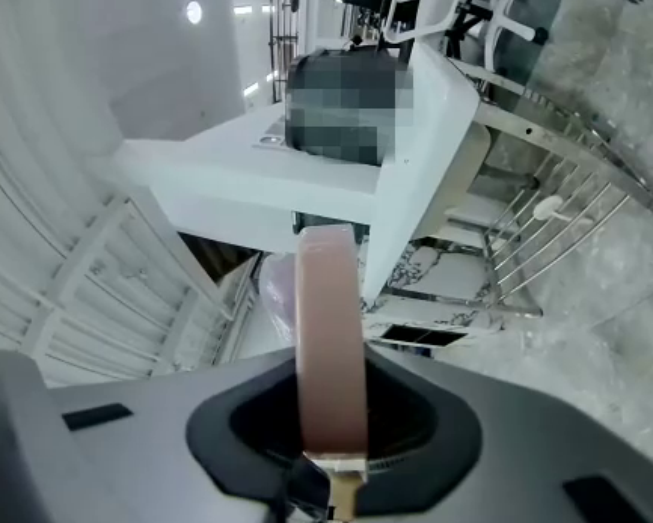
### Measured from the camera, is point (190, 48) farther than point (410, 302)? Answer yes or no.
Yes.

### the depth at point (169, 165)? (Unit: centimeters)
110.5 cm.

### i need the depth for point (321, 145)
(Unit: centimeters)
115.5 cm.

